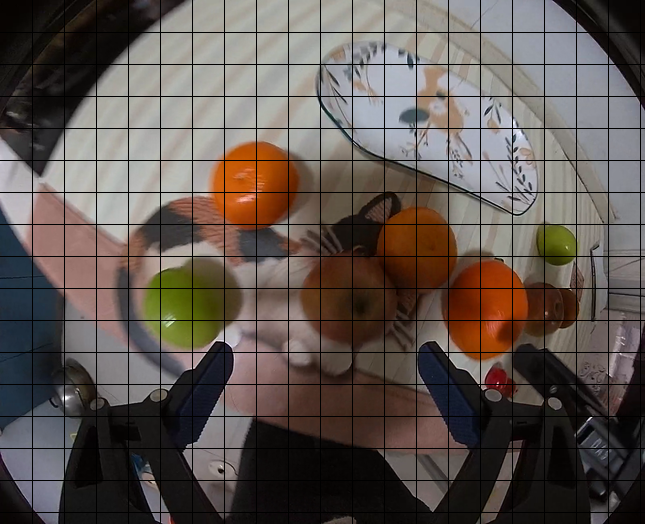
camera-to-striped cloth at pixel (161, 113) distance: 18 cm
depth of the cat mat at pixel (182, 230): 19 cm
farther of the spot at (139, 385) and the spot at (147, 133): The spot at (139, 385)
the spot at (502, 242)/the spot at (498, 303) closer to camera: The spot at (498, 303)
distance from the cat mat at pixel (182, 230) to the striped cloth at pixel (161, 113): 14 cm
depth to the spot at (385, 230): 19 cm
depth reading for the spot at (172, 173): 19 cm
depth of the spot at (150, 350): 19 cm
